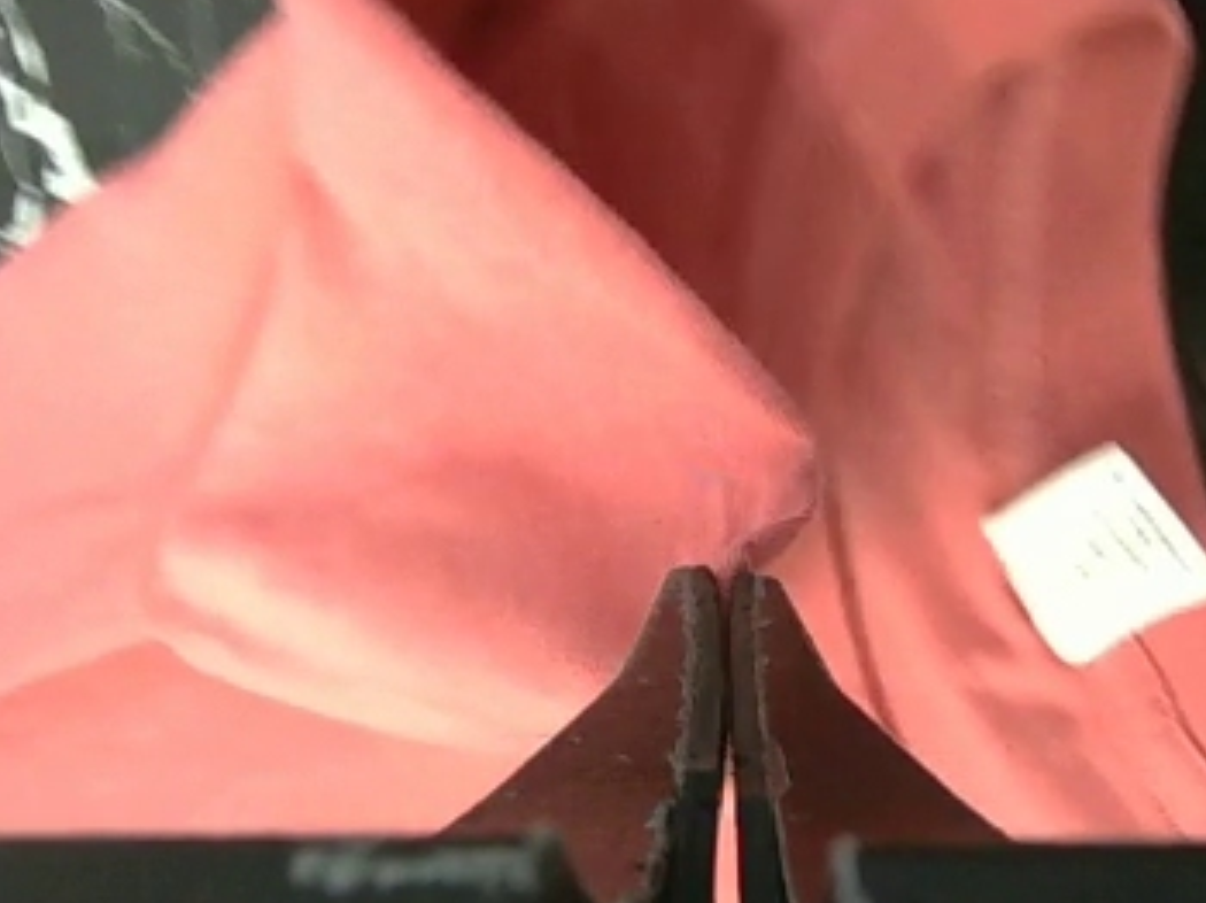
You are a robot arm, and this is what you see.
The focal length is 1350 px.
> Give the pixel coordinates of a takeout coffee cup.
There isn't a takeout coffee cup in this view.
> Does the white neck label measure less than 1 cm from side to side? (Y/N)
N.
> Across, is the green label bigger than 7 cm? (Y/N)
I don't see the green label anywhere in the frame.
